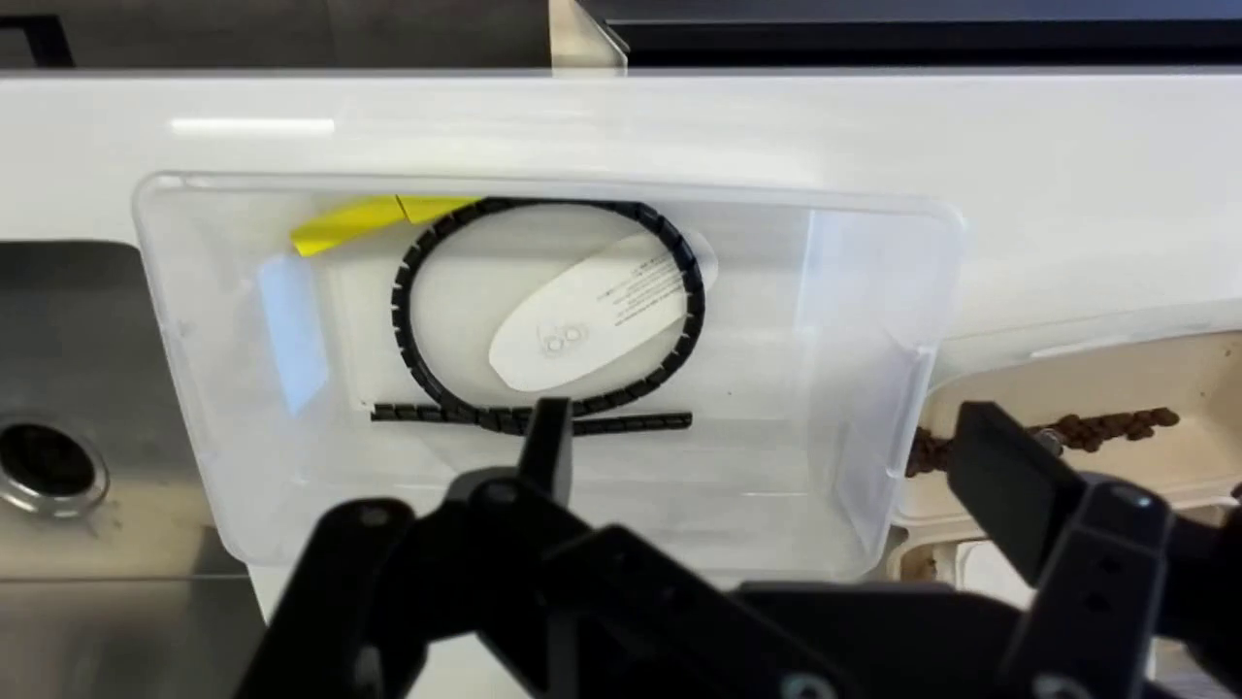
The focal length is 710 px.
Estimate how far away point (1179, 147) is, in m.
0.392
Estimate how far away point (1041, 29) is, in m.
0.424
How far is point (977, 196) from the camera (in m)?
0.406
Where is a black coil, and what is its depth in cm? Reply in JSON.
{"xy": [506, 420], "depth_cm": 43.8}
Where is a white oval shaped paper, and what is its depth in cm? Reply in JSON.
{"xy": [609, 302], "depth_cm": 41.3}
